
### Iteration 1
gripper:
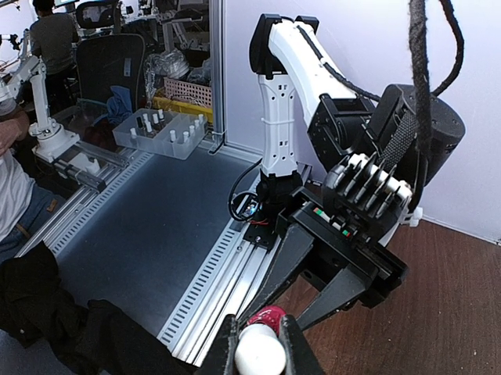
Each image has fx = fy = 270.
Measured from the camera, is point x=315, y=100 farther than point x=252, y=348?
Yes
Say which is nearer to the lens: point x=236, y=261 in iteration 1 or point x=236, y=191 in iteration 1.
Point x=236, y=261 in iteration 1 is closer to the camera.
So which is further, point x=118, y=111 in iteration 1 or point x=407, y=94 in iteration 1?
Point x=118, y=111 in iteration 1 is deeper.

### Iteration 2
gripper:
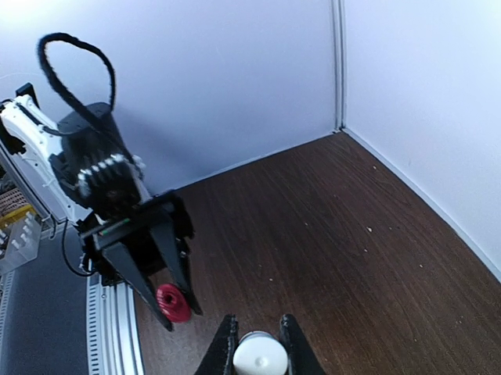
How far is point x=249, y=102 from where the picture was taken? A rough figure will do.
Maybe 0.72 m.

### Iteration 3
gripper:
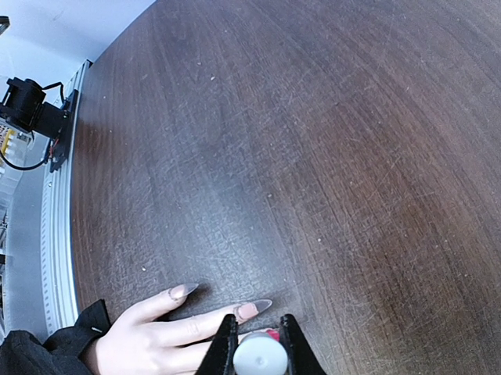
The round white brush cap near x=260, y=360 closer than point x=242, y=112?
Yes
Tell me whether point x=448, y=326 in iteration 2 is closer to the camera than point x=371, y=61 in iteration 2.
Yes

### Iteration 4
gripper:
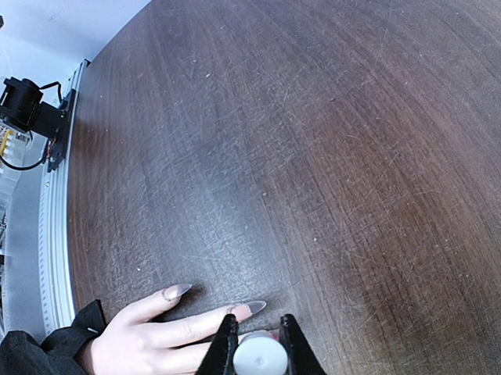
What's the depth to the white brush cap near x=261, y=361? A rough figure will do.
Depth: 0.06 m.
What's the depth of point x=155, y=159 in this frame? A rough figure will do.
Point x=155, y=159 sits about 0.25 m away.
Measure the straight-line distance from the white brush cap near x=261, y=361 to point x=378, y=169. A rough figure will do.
The distance is about 0.12 m.
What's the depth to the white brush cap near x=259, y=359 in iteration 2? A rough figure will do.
Maybe 0.06 m.
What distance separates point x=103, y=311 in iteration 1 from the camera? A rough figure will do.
It's 0.38 m away.
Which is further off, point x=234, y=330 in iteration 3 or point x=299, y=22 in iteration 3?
Point x=299, y=22 in iteration 3 is farther.
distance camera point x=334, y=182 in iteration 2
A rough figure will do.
0.66 m or so.
